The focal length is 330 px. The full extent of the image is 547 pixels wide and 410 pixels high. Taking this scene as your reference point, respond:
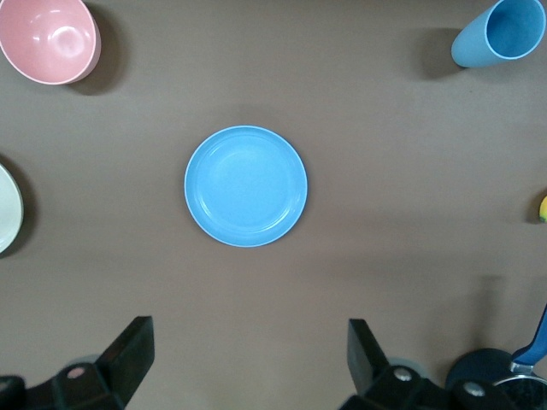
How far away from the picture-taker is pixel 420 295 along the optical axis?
1.957 feet

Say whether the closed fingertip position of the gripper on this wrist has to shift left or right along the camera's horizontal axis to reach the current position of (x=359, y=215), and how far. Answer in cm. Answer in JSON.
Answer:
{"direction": "right", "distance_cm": 15.4}

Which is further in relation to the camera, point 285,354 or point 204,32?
point 285,354

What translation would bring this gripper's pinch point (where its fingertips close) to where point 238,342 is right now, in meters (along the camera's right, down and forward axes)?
(-0.057, 0.193, 0.446)

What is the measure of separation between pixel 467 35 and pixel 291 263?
0.444 m

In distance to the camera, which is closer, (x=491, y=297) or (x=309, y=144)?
(x=309, y=144)

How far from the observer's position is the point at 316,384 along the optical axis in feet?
2.061

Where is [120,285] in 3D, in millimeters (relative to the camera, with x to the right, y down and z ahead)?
(-277, 142, 586)

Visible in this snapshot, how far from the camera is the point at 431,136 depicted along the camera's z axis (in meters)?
0.545

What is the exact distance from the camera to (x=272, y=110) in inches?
21.06

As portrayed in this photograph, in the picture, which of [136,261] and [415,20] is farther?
[136,261]

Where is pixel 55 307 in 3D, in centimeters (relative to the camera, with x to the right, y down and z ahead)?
(-39.7, 18.2, 59.2)

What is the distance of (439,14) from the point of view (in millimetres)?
511

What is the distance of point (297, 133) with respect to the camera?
542 mm

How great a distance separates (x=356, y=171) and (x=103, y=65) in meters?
0.441

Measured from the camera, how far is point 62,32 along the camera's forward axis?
50.0 cm

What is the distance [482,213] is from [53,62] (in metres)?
0.743

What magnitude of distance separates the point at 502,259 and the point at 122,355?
25.90 inches

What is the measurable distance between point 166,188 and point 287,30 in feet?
1.051

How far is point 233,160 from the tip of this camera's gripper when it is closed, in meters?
0.410

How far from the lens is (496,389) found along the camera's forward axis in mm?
96

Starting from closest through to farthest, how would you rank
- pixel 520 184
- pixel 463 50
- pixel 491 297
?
pixel 463 50
pixel 520 184
pixel 491 297

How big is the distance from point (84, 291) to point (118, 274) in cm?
7.2

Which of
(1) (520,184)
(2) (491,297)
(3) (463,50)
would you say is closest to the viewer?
(3) (463,50)

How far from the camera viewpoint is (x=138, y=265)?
0.580 m

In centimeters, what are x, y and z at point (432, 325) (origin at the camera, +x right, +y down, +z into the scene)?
(29.1, 22.0, 60.8)

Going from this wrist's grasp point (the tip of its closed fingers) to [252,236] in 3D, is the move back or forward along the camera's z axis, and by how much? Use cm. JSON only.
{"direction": "forward", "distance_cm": 39.8}
